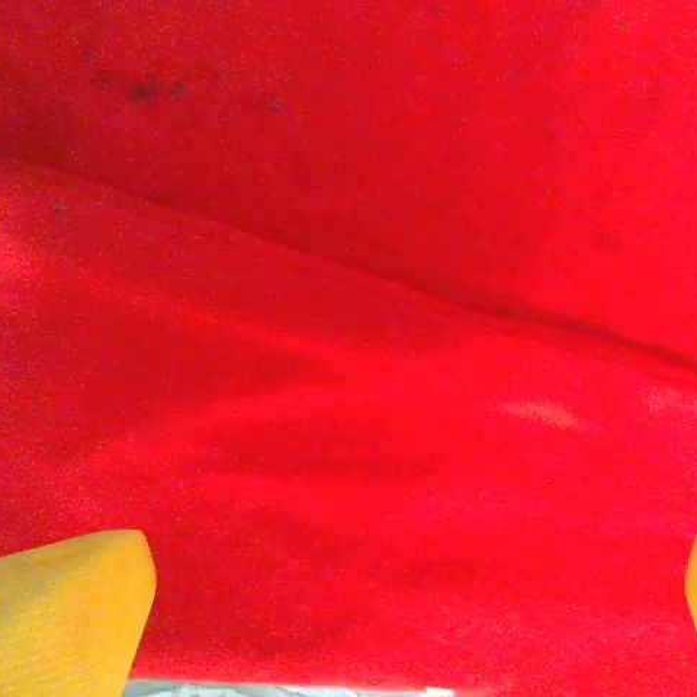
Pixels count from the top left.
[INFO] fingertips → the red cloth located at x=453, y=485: 2.4 inches
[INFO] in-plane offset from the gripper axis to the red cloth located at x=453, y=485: right: 0.4 inches; down: 1.1 inches
